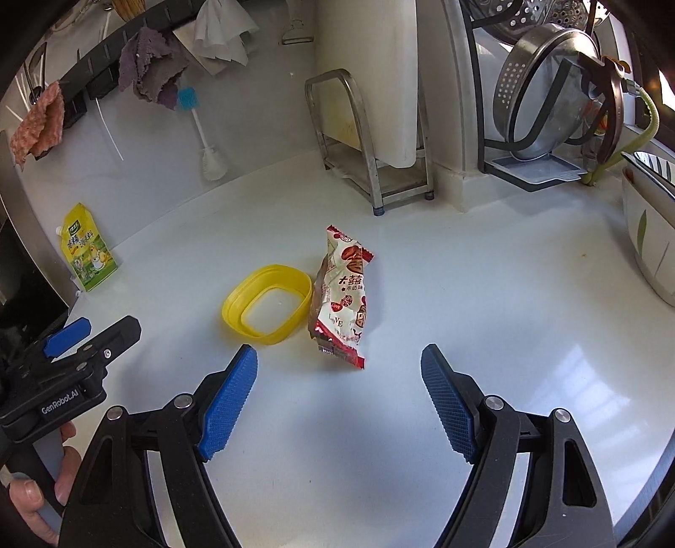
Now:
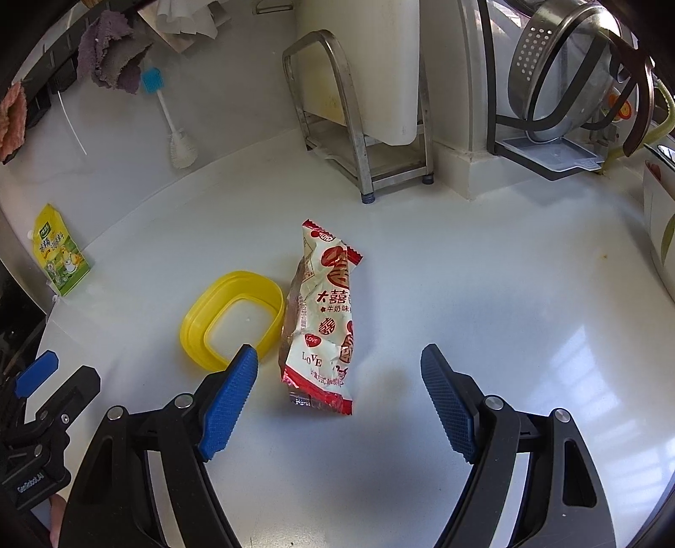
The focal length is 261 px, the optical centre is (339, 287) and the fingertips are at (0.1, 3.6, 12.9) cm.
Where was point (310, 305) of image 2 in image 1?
[333, 287]
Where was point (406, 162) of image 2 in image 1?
[410, 181]
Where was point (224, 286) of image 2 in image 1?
[261, 276]
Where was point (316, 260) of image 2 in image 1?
[337, 256]
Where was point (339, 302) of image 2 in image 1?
[356, 283]
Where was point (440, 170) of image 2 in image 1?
[439, 188]
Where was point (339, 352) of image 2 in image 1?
[355, 316]
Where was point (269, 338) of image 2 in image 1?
[298, 315]
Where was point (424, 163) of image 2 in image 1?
[425, 182]
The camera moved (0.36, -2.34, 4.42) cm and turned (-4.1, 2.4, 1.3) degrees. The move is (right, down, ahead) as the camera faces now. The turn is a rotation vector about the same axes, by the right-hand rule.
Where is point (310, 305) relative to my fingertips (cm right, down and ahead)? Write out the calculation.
Match in image 1: (333, 287)
Lens distortion: small
Corrected for the turn = (333, 287) rotated by (4.1, -2.4, -1.3) degrees = (322, 269)
Shift in y = 269 − 305 = -36 px
Pixels from centre = 269 − 287 = -18 px
Depth = (focal length × move down − pixels from centre × move ahead) ÷ shift = (261 × (-2.34) − (-18) × 4.42) ÷ (-36) = (-610.74 − (-79.56)) ÷ (-36) = -531.18 ÷ (-36) = 14.8 cm
Right of the camera = (x − centre x) × depth ÷ focal length = (310 − 339) × 14.8 ÷ 261 = -1.6 cm
Down from the camera = (y − centre y) × depth ÷ focal length = (305 − 287) × 14.8 ÷ 261 = 1.0 cm
From the fingertips = (right, down, depth) − fingertips = (-1.6, 1.0, 14.8) − (0.1, 3.6, 12.9) = (-1.7, -2.6, 1.9) cm
Would closing now pinch that exact spot? no
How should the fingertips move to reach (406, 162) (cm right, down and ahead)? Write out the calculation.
Match in image 1: (410, 181)
Lens distortion: too large to triangulate
Depth by eye ≈ 22.8 cm
Right of the camera ≈ 6.6 cm
Down from the camera ≈ -12.2 cm
From the fingertips = (right, down, depth) − fingertips = (6.6, -12.2, 22.8) − (0.1, 3.6, 12.9) = (6.5, -15.8, 9.9) cm
Would closing now pinch that exact spot? no
